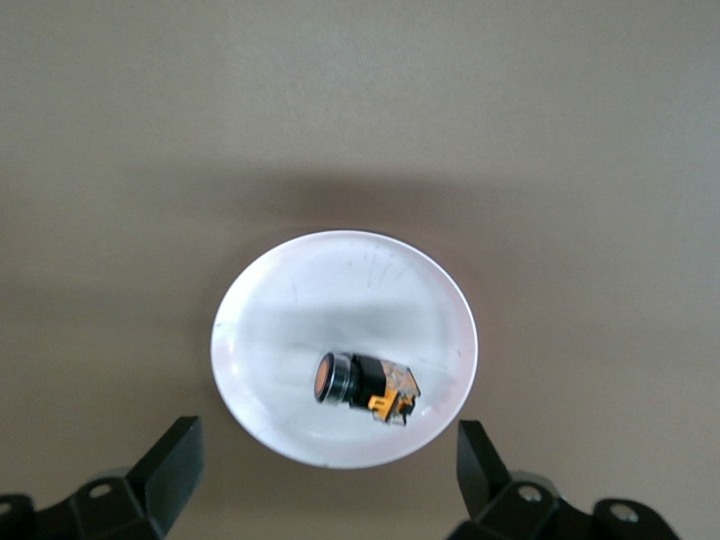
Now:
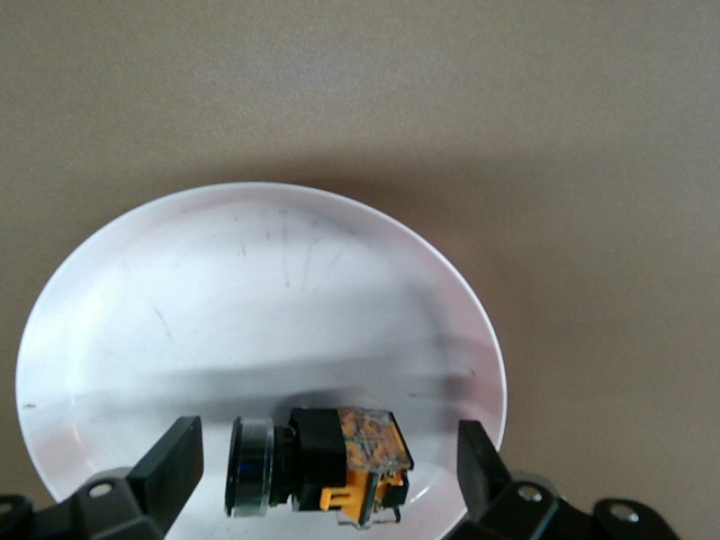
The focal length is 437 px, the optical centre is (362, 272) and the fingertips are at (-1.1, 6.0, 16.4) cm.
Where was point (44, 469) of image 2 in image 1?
[215, 362]
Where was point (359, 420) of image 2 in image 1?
[391, 368]
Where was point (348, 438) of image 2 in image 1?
[386, 374]
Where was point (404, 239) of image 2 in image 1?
[439, 275]
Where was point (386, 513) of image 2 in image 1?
[399, 419]
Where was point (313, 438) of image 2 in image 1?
[370, 371]
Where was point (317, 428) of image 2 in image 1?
[371, 366]
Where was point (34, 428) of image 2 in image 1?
[217, 337]
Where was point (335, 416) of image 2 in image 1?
[379, 363]
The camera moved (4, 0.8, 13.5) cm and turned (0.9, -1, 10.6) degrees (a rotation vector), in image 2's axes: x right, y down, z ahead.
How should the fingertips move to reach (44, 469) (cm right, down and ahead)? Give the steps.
Same point in image 1: (215, 362)
Lens distortion: small
Corrected for the turn = (215, 362) rotated by (-0.9, 1, -10.6) degrees = (242, 393)
Disparity in x = 242 - 44 = 198 px
Pixels from centre = 242 - 362 = -120 px
Depth = (focal length * move right - pixels from centre * move ahead) / disparity = (437 * 4 - (-120) * 13.5) / 198 = (1748 - (-1620)) / 198 = 3368 / 198 = 17.0 cm
Right of the camera ≈ -12.5 cm
Down from the camera ≈ 7.8 cm
Offset = (right, down, depth) - fingertips = (-12.5, 7.8, 17.0) - (-1.1, 6.0, 16.4) = (-11.4, 1.8, 0.6) cm
Would closing now pinch that exact spot? no
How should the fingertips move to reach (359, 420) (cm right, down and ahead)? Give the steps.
Same point in image 1: (391, 368)
Lens distortion: small
Corrected for the turn = (391, 368) rotated by (-0.9, 1, -10.6) degrees = (417, 368)
Disparity in x = 417 - 359 = 58 px
Pixels from centre = 417 - 362 = 55 px
Depth = (focal length * move right - pixels from centre * move ahead) / disparity = (437 * 4 - 55 * 13.5) / 58 = (1748 - 742.5) / 58 = 1005.5 / 58 = 17.3 cm
Right of the camera = (x - centre x) * depth / focal length = (359 - 362) * 17.3 / 437 = -0.1 cm
Down from the camera = (y - centre y) * depth / focal length = (420 - 272) * 17.3 / 437 = 5.9 cm
Offset = (right, down, depth) - fingertips = (-0.1, 5.9, 17.3) - (-1.1, 6.0, 16.4) = (1.0, -0.1, 0.9) cm
Would closing now pinch that exact spot? maybe
